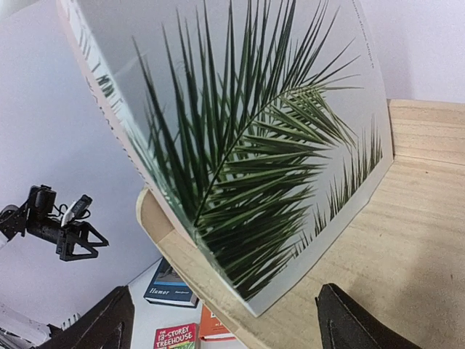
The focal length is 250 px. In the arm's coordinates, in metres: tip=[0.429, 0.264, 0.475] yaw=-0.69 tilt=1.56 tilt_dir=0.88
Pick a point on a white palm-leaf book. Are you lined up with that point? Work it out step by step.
White palm-leaf book: pixel (247, 145)
Spot straight below the gripper: (256, 344)
Error right in the image ≈ 0.026 m (as if seen from straight overhead; perspective puts the point's pixel left of the landing spot)
Error up in the image ≈ 0.037 m
Image right, in the arm's axes = (cos(yaw), sin(yaw)) = (cos(-0.69), sin(-0.69)) = (0.771, -0.637)
Image up, in the arm's axes = (-sin(yaw), cos(yaw)) = (0.637, 0.771)
Move = error right · image right + error up · image up = 0.026 · (0.771, -0.637) + 0.037 · (0.637, 0.771) = (0.044, 0.012) m
Goal = tip + move = (0.429, 0.264) + (0.044, 0.012) = (0.473, 0.276) m
Length of the move = √(0.044² + 0.012²) = 0.046 m
Lined up (within 0.02 m)? 0.046 ≥ 0.02, so no
